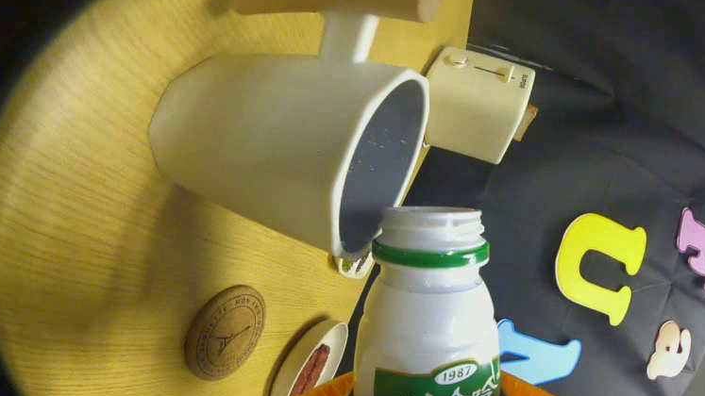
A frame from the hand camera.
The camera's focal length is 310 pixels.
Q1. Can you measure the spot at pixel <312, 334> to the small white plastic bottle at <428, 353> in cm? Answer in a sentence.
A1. As the crow flies, the spot at pixel <312, 334> to the small white plastic bottle at <428, 353> is 31.7cm.

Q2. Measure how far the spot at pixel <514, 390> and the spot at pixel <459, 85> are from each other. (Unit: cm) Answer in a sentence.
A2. The vector from the spot at pixel <514, 390> to the spot at pixel <459, 85> has a length of 46.0cm.

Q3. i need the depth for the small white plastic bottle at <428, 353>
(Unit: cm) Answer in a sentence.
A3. In this image, the depth of the small white plastic bottle at <428, 353> is roughly 7.9cm.

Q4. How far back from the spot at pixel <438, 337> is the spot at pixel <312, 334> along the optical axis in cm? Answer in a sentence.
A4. The depth offset of the spot at pixel <312, 334> relative to the spot at pixel <438, 337> is 27.3cm.

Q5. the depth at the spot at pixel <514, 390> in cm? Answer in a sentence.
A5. The camera's distance to the spot at pixel <514, 390> comes out to 8.7cm.

